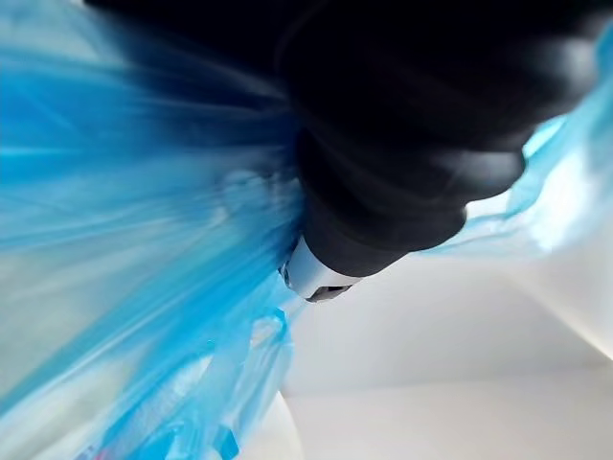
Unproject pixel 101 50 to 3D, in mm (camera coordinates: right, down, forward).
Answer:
(-60, -54, 82)

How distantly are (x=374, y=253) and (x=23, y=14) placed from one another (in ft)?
0.38

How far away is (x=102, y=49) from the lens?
0.08m

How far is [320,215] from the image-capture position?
91mm

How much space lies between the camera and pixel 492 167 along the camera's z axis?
0.215ft

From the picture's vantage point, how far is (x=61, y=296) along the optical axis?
0.346 feet

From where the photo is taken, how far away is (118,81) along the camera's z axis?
0.285 ft

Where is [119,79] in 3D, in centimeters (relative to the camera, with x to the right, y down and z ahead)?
(-5.8, -4.8, 8.6)

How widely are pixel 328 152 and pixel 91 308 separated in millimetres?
113

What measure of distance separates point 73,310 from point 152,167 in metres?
0.06

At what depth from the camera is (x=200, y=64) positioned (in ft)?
0.29

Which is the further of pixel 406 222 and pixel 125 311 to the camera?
pixel 125 311

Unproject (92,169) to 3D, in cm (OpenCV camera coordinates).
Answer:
(-7.2, -2.3, 9.5)

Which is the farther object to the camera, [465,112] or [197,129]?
[197,129]

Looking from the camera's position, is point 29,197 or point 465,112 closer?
point 465,112

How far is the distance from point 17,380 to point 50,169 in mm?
72

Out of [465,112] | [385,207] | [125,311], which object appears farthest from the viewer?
[125,311]

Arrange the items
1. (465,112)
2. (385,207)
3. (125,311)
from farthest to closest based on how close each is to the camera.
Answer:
(125,311), (385,207), (465,112)

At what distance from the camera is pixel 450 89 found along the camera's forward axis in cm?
5.0

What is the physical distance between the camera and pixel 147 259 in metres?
0.12

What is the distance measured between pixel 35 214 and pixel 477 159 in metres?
0.12

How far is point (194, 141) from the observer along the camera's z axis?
0.350ft
